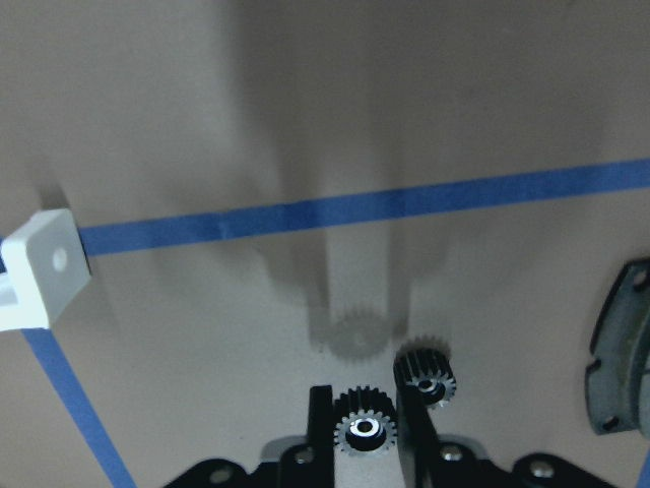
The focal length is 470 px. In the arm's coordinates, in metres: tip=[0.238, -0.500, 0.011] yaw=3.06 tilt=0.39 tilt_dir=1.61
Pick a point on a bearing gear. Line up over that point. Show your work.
Bearing gear: pixel (367, 432)
Spot straight below the gripper: (363, 408)
Gap right in the picture ≈ 0.002 m
Gap up in the picture ≈ -0.010 m
Picture right, in the arm's axes = (cos(yaw), sin(yaw)) = (cos(3.06), sin(3.06)) = (-0.997, 0.082)
Picture up, in the arm's axes = (-sin(yaw), cos(yaw)) = (-0.082, -0.997)
Move = gap right × picture right + gap up × picture up = 0.002 × (-0.997, 0.082) + (-0.010) × (-0.082, -0.997) = (-0.001, 0.010) m
Target = tip + move = (0.238, -0.500) + (-0.001, 0.010) = (0.237, -0.490) m
Length of the move = √((-0.001)² + 0.010²) = 0.010 m
Lined up before moving (within 0.02 m)? 0.010 < 0.02, so yes
